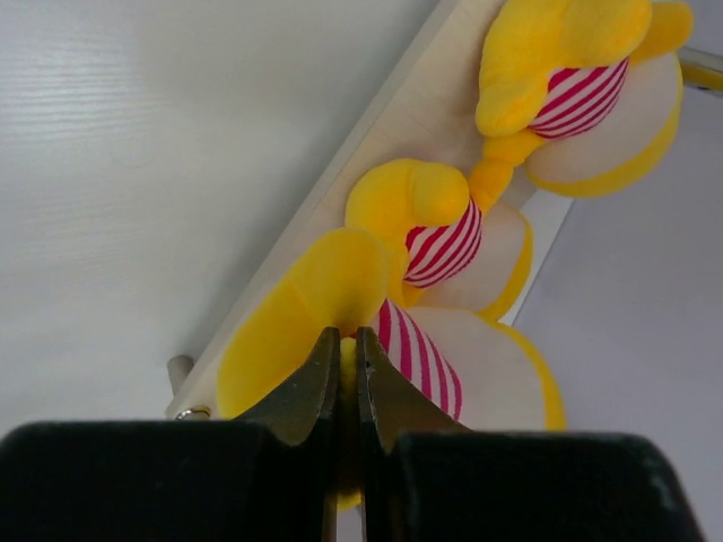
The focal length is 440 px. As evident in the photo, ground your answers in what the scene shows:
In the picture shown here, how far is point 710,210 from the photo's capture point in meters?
0.460

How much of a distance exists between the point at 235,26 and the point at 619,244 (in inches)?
20.05

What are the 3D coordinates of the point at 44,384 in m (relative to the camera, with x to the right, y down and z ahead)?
(-0.268, 0.093, 0.370)

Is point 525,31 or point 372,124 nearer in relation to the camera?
point 525,31

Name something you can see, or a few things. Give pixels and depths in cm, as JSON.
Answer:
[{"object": "white two-tier shelf", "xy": [420, 113], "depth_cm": 30.2}]

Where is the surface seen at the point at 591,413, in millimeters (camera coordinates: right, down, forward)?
(336, 203, 641)

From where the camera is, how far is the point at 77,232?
12.04 inches

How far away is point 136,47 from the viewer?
25.8 centimetres

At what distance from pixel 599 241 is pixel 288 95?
1.508 ft

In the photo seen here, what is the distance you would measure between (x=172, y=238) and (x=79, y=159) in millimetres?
85

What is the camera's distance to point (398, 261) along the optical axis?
0.898ft

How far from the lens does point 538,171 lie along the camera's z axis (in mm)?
335

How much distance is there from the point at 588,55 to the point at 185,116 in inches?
9.70

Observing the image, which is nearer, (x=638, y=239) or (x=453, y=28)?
(x=453, y=28)

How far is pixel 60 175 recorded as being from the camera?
28.0cm

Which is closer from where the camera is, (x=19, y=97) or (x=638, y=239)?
(x=19, y=97)

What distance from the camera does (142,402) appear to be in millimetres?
439

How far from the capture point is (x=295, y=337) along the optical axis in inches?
6.07
